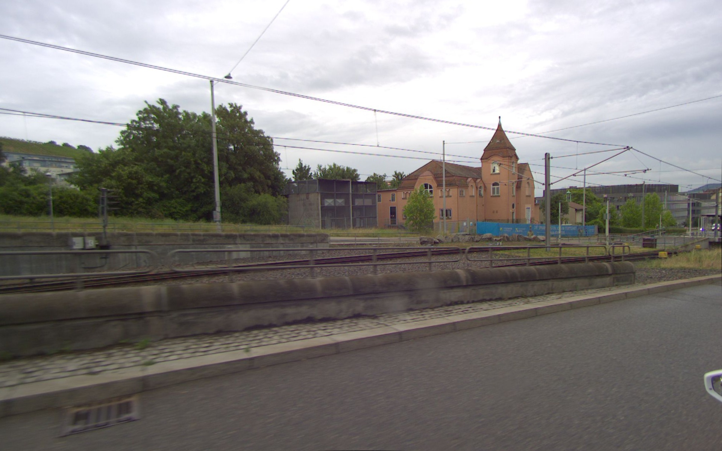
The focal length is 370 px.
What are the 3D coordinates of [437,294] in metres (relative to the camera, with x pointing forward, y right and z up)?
(6.40, 1.27, -1.11)

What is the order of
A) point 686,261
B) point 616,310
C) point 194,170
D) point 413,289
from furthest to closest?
point 194,170
point 686,261
point 616,310
point 413,289

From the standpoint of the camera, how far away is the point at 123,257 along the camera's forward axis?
58.1 feet

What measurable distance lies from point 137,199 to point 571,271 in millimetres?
40036

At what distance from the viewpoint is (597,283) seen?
8954 mm

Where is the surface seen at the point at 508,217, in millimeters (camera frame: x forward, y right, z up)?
(64990, 25352, 1834)

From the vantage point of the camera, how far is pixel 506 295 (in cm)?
726

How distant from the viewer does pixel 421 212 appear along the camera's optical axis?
46.2 metres

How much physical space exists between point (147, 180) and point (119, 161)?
9.91ft

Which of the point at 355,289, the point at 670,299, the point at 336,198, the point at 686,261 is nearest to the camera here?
the point at 355,289

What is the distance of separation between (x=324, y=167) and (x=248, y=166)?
815 inches

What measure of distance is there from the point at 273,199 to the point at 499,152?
41697 mm

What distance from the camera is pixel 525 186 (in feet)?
234

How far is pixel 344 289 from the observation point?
5.46 m

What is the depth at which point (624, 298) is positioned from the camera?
316 inches

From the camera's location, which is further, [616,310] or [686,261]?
[686,261]

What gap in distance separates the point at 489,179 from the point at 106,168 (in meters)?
56.2

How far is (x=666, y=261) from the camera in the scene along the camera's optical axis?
18407 mm

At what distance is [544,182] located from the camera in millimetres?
25339

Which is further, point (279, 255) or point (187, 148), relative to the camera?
point (187, 148)

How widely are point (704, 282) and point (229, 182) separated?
43573mm

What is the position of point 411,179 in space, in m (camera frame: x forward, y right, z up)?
(62.96, 8.12, 7.90)

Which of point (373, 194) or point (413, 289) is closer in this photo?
point (413, 289)
